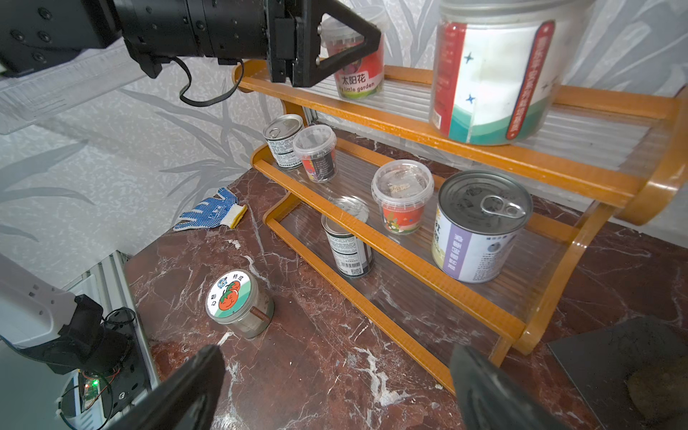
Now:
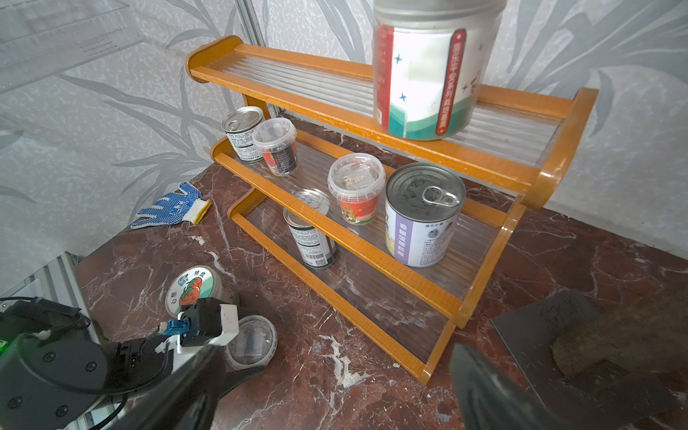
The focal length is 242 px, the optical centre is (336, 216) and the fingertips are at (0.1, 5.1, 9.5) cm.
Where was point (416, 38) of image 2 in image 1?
[493, 34]
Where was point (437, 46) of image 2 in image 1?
[519, 41]
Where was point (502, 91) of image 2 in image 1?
[583, 90]
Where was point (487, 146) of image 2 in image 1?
[568, 151]
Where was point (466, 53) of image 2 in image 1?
[552, 48]
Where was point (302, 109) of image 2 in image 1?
[350, 115]
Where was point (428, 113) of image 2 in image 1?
[499, 116]
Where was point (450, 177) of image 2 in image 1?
[512, 186]
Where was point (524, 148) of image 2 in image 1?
[613, 154]
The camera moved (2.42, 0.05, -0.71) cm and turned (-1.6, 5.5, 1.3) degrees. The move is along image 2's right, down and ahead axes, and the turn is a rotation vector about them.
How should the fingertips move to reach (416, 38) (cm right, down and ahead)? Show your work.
Match in image 1: (493, 34)
Lens distortion: small
Corrected for the turn = (493, 34) rotated by (1.6, -5.5, -1.3) degrees = (461, 30)
Disparity in x = 461 - 416 = 45 px
Pixels from centre = 461 - 336 = 125 px
Depth = (focal length * move right - pixels from centre * move ahead) / disparity = (242 * 2.42 - 125 * (-0.71)) / 45 = (585.64 - (-88.75)) / 45 = 674.39 / 45 = 15.0 cm
Right of the camera ≈ 5.0 cm
Down from the camera ≈ -10.3 cm
From the fingertips = (right, down, depth) - fingertips = (5.0, -10.3, 15.0) - (0.1, 5.1, 9.5) = (4.9, -15.4, 5.5) cm
Would the fingertips close on that exact spot? no
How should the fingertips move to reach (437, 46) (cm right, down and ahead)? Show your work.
Match in image 1: (519, 41)
Lens distortion: small
Corrected for the turn = (519, 41) rotated by (1.6, -5.5, -1.3) degrees = (484, 38)
Disparity in x = 484 - 437 = 47 px
Pixels from centre = 484 - 336 = 148 px
Depth = (focal length * move right - pixels from centre * move ahead) / disparity = (242 * 2.42 - 148 * (-0.71)) / 47 = (585.64 - (-105.08)) / 47 = 690.72 / 47 = 14.7 cm
Right of the camera ≈ 6.2 cm
Down from the camera ≈ -9.7 cm
From the fingertips = (right, down, depth) - fingertips = (6.2, -9.7, 14.7) - (0.1, 5.1, 9.5) = (6.1, -14.8, 5.2) cm
Would the fingertips close on that exact spot? no
